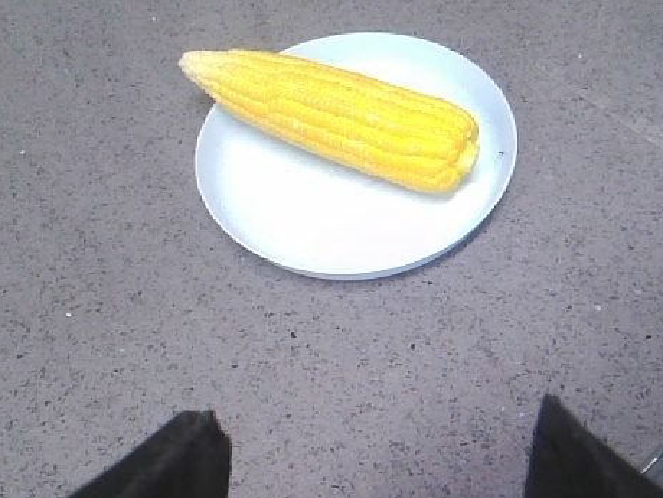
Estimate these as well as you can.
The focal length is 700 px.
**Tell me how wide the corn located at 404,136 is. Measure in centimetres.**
The corn located at 404,136 is roughly 5 centimetres across.

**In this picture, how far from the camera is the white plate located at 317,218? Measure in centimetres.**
Measured from the camera, the white plate located at 317,218 is 39 centimetres away.

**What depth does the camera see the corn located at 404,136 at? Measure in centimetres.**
Looking through the camera, the corn located at 404,136 is about 37 centimetres away.

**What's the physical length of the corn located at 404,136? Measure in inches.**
Along its longest axis, the corn located at 404,136 measures 7 inches.

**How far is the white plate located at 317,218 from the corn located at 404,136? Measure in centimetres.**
Measured point to point, the white plate located at 317,218 and the corn located at 404,136 are 7 centimetres apart.

